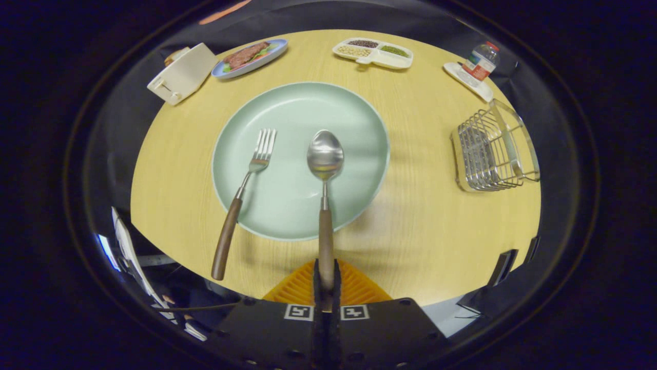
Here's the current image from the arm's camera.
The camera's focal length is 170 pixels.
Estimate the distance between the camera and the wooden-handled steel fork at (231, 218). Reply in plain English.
It's roughly 13.3cm from the lens.
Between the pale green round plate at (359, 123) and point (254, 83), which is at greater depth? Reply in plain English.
Point (254, 83) is more distant.
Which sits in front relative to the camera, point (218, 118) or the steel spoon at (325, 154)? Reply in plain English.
I'd say the steel spoon at (325, 154).
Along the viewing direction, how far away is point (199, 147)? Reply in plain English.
Close to 19.0cm.
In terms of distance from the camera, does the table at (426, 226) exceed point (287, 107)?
No
